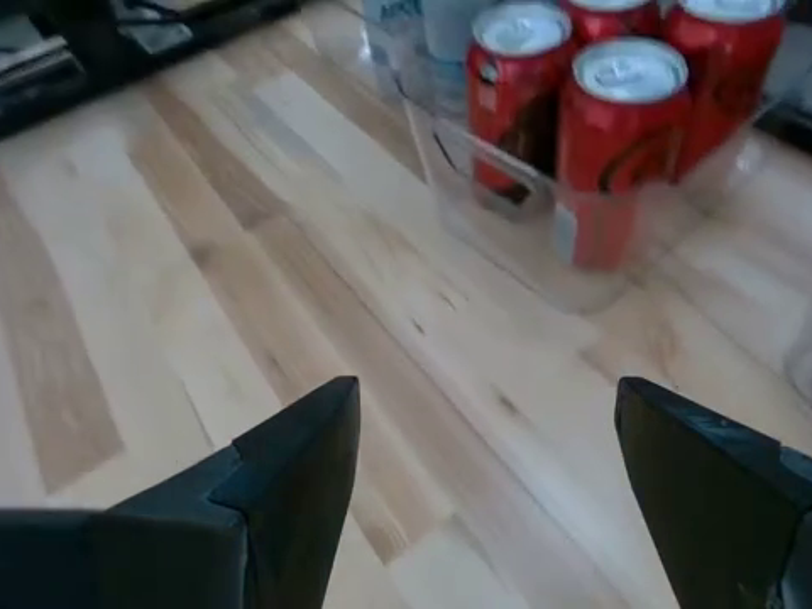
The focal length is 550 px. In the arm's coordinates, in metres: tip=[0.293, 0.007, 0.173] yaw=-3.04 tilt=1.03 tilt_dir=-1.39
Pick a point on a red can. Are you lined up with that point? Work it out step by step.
Red can: at (723, 32)
Where the gripper would land, going straight down: (518, 592)
Offset right in the picture ≈ 0.134 m
Offset up in the picture ≈ 0.243 m
Picture right, in the arm's axes = (cos(yaw), sin(yaw)) = (cos(-3.04), sin(-3.04)) = (-0.995, -0.101)
Picture up, in the arm's axes = (-sin(yaw), cos(yaw)) = (0.101, -0.995)
Move = offset right × picture right + offset up × picture up = 0.134 × (-0.995, -0.101) + 0.243 × (0.101, -0.995) = (-0.109, -0.255) m
New position = tip + move = (0.293, 0.007) + (-0.109, -0.255) = (0.184, -0.248) m
Distance to move = √((-0.109)² + (-0.255)²) = 0.277 m
Lined up (within 0.02 m)? 0.277 ≥ 0.02, so no
